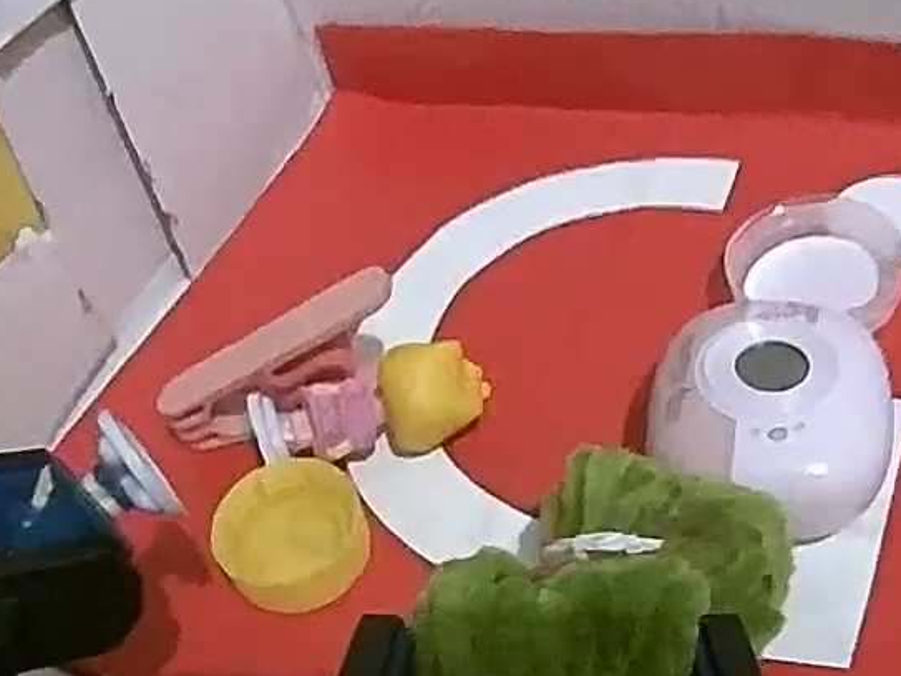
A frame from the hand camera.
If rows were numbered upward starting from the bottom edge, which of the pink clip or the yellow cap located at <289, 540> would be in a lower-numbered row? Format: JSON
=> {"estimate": "the yellow cap"}
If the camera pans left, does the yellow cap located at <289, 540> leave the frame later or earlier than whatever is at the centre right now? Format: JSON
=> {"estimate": "later"}
